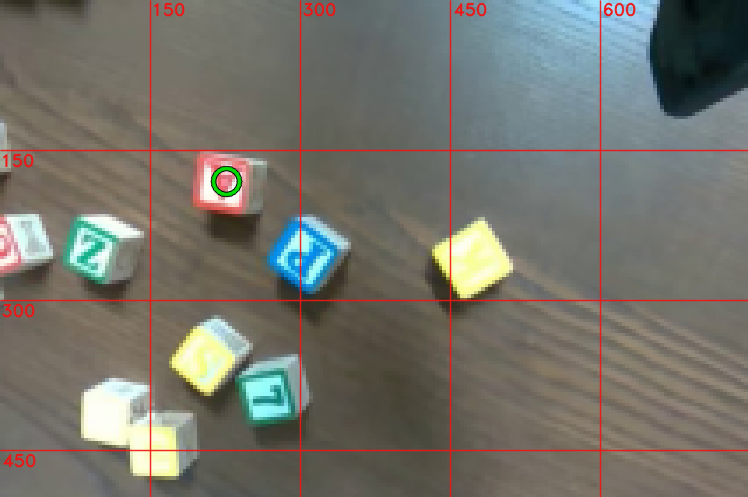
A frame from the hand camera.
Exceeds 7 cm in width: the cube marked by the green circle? no
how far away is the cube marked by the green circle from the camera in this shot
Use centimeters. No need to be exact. 35 cm
